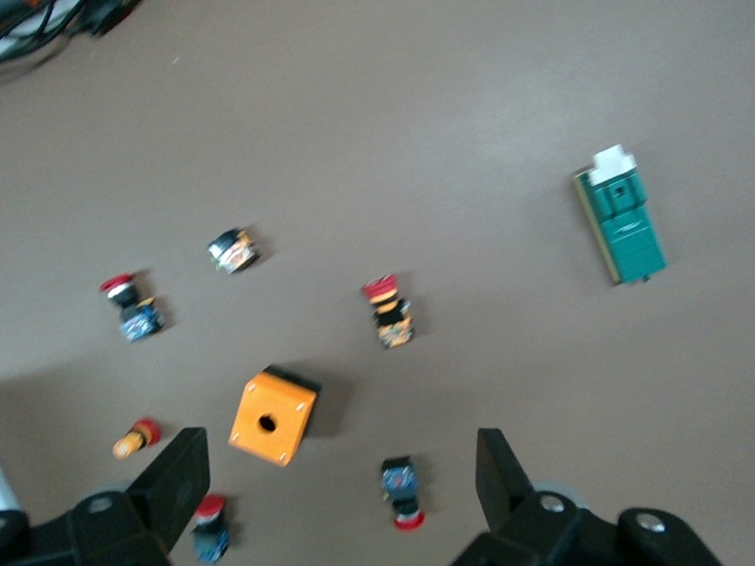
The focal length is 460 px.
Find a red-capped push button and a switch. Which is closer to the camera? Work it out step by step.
Red-capped push button: at (402, 493), depth: about 52.8 cm
Switch: at (619, 218), depth: about 44.4 cm
Depths: 44.4 < 52.8
Answer: switch
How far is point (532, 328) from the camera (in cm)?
50.5
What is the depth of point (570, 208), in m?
0.48
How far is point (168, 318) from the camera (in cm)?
56.9
